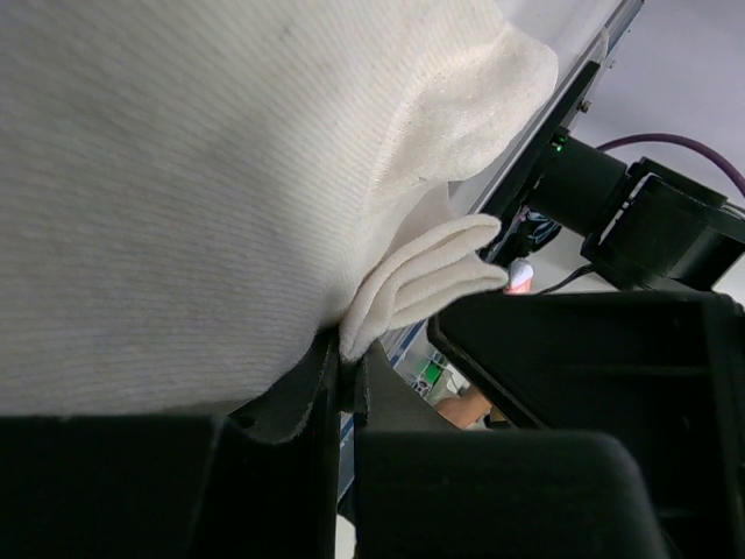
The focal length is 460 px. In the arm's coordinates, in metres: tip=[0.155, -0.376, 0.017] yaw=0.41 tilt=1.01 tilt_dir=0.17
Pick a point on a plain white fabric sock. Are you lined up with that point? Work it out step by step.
Plain white fabric sock: pixel (218, 163)
Where the gripper would land, going straight down: (352, 336)
Offset right in the picture ≈ -0.014 m
Offset up in the picture ≈ 0.087 m
Picture right, in the arm's axes = (cos(yaw), sin(yaw)) = (cos(0.41), sin(0.41)) = (0.917, 0.399)
Picture up, in the arm's axes = (-sin(yaw), cos(yaw)) = (-0.399, 0.917)
Move = offset right · picture right + offset up · picture up = -0.014 · (0.917, 0.399) + 0.087 · (-0.399, 0.917) = (-0.048, 0.074) m
Goal = tip + move = (0.155, -0.376) + (-0.048, 0.074) = (0.107, -0.302) m
Length of the move = √((-0.048)² + 0.074²) = 0.088 m
Lined up (within 0.02 m)? 0.088 ≥ 0.02, so no
